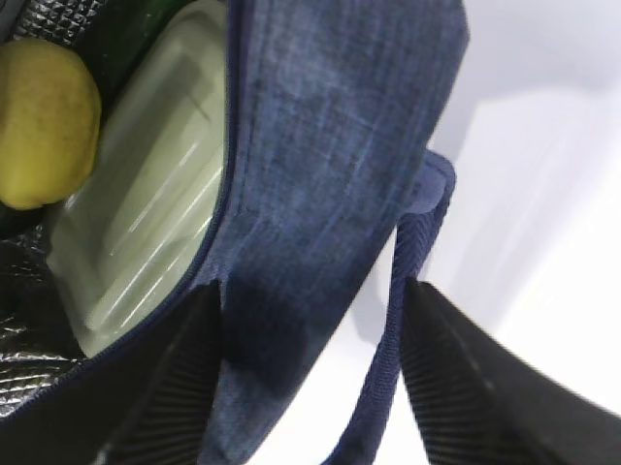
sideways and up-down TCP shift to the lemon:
0.096 m to the left, 0.036 m up
